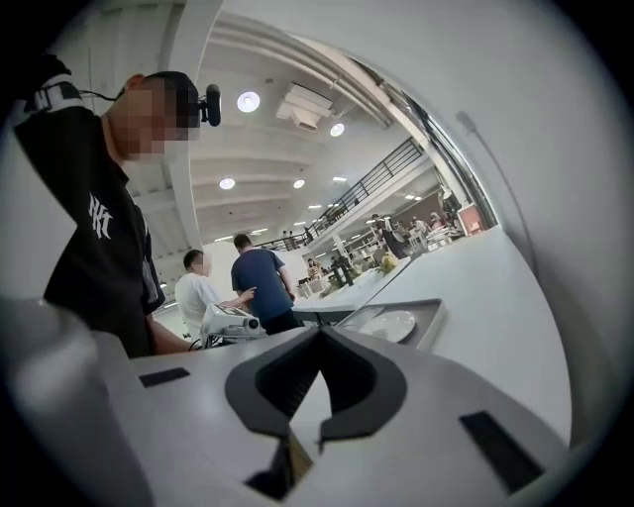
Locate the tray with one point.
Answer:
(427,315)

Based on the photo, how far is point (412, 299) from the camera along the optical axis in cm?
51.9

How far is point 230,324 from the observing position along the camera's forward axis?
20.7 centimetres

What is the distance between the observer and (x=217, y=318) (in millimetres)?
197

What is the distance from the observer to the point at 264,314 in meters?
1.47
